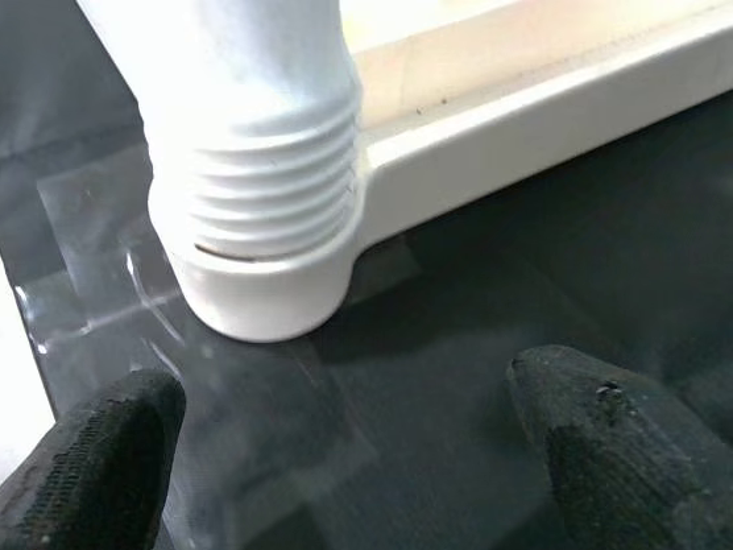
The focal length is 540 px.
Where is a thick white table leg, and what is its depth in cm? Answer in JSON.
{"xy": [245, 86], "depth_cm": 10.5}
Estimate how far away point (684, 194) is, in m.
0.205
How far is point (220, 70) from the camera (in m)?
0.103
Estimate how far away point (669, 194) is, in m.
0.205
